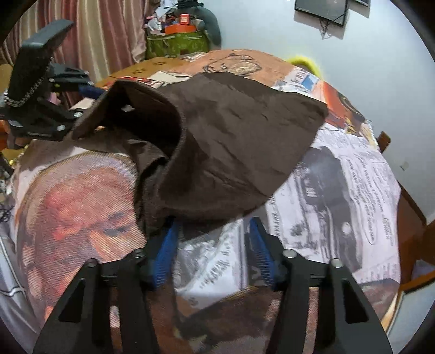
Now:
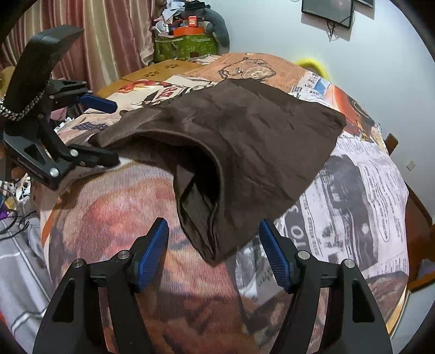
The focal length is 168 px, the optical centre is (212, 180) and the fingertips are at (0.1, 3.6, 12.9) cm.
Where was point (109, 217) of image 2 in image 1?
[59, 203]
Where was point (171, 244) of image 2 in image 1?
[107, 229]
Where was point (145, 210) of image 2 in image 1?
[89, 196]
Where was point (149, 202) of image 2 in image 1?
[94, 189]
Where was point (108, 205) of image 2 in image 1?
[60, 192]
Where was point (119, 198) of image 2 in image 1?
[70, 185]
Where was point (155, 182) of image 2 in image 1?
[103, 171]
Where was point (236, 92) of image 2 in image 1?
[209, 85]
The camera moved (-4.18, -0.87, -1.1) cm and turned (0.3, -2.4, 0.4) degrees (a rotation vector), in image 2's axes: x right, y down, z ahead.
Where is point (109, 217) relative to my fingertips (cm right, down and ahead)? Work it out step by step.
Match in image 1: (59, 203)
Lens distortion: too large to triangulate
Depth: about 11.1 cm
Right of the camera: about -8.1 cm
Down from the camera: about 2.8 cm
From the fingertips = (right, down, depth) - fingertips = (-8.1, 2.8, 11.1) - (0.1, 3.6, 12.9) = (-8.2, -0.8, -1.8) cm
Would the fingertips close on that exact spot? no
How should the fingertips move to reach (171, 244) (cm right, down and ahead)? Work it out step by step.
Match in image 1: (107, 229)
Lens distortion: too large to triangulate
Depth: about 11.3 cm
Right of the camera: about -2.9 cm
Down from the camera: about 4.6 cm
From the fingertips = (right, down, depth) - fingertips = (-2.9, 4.6, 11.3) - (0.1, 3.6, 12.9) = (-3.0, 1.0, -1.6) cm
Would the fingertips close on that exact spot? maybe
